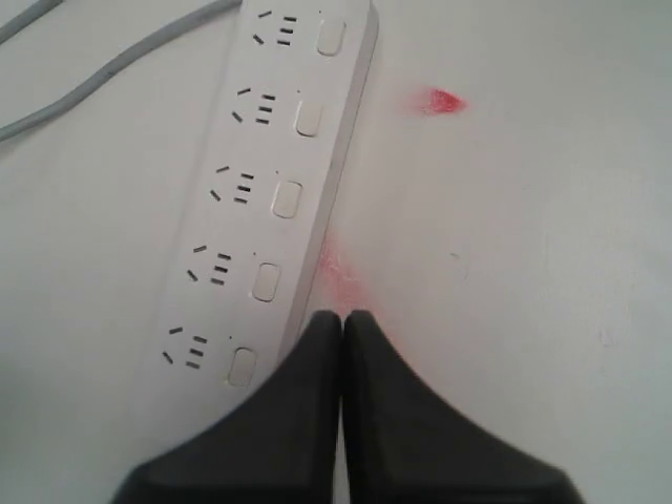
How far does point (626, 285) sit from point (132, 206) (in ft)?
0.876

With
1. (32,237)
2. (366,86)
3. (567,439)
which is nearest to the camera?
(567,439)

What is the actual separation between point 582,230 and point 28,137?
33.1 centimetres

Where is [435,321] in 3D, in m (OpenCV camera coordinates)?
(0.050, 0.046, 0.261)

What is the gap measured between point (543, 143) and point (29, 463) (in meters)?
0.340

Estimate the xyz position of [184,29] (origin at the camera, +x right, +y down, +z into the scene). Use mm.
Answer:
(-91, -121, 315)

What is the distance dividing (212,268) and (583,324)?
7.14 inches

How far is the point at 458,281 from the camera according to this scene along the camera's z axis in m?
0.261

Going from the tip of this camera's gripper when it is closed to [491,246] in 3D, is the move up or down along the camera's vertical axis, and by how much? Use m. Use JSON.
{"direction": "up", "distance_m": 0.026}

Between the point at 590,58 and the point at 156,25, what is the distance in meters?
0.248

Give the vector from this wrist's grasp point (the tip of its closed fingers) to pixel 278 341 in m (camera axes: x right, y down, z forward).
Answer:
(-0.029, 0.021, 0.135)

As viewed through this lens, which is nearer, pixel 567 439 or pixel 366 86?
pixel 567 439

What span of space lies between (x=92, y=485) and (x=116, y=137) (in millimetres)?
203

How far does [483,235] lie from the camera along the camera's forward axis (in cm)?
26.1

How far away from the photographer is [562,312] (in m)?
0.248

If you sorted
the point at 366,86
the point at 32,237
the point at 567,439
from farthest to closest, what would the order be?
1. the point at 32,237
2. the point at 366,86
3. the point at 567,439

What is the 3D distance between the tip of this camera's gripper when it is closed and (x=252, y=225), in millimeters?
152

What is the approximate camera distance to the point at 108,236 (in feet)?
1.018

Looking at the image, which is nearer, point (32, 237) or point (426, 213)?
point (426, 213)

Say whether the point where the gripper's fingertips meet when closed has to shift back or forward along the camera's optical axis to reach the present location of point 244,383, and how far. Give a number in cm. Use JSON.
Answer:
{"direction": "forward", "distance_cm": 13.5}

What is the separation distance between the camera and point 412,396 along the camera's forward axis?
0.080 metres

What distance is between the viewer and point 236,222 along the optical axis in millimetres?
263

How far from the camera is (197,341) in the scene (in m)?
0.262

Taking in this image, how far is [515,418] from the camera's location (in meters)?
0.248

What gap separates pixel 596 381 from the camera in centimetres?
24.1

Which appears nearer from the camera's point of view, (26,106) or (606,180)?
(606,180)

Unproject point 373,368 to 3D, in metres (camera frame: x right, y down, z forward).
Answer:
(0.006, 0.024, 0.089)
